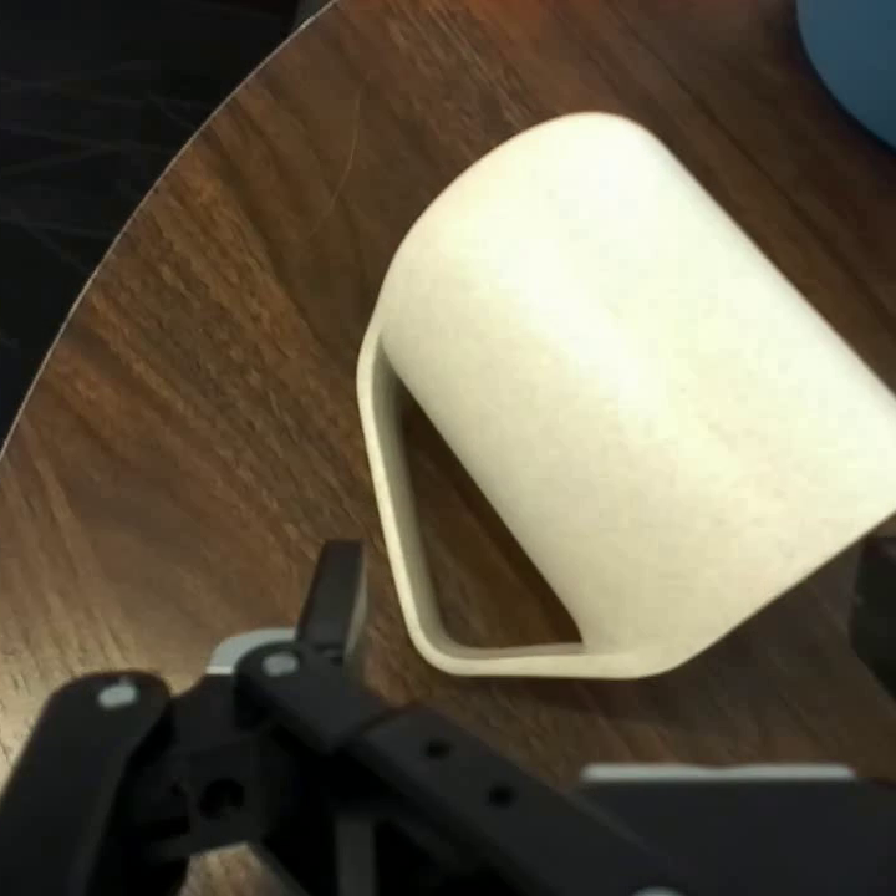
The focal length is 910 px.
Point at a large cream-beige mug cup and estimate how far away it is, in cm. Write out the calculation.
Location: (639, 387)
Opposite edges: (399, 245), (747, 620)
Apparent size = sqrt((747 - 399)**2 + (620 - 245)**2) = 512 px
True size ~ 9.6 cm
Distance = focal length * true size / apparent size = 910 * 9.6 / 512 = 17.1 cm
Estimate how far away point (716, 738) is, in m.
0.210
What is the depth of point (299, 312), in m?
0.243
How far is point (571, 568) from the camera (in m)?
0.168
